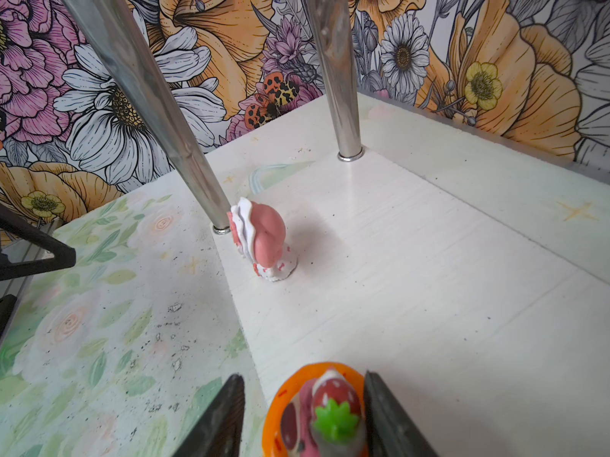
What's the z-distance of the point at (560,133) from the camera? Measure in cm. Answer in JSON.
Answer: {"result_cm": 32.0}
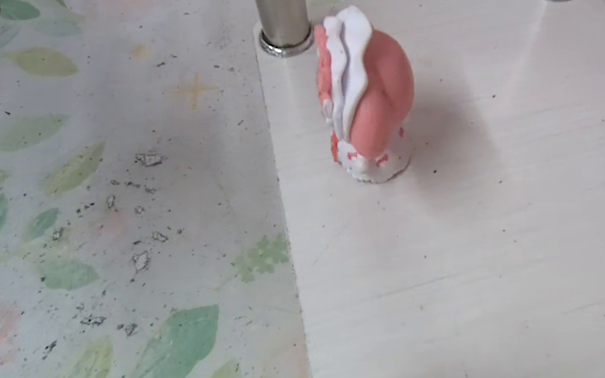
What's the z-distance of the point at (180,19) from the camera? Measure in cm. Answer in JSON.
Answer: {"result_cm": 40.6}
